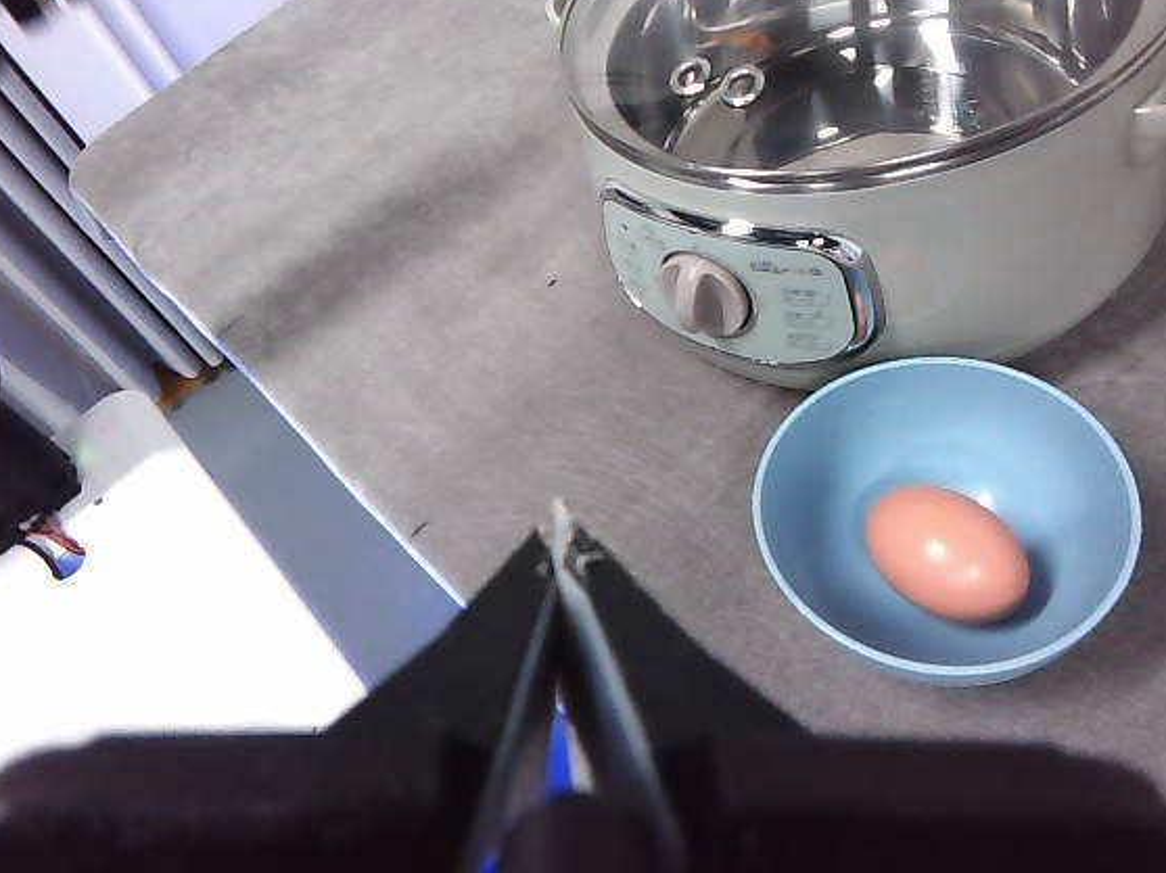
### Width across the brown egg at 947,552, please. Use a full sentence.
The real width of the brown egg at 947,552 is roughly 42mm.

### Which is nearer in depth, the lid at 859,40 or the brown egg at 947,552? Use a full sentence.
When the lid at 859,40 and the brown egg at 947,552 are compared by distance to the camera, the closer is the brown egg.

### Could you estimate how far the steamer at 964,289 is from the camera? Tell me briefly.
The camera is separated from the steamer at 964,289 by 340mm.

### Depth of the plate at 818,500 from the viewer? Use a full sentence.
The estimated depth of the plate at 818,500 from the camera is 368mm.

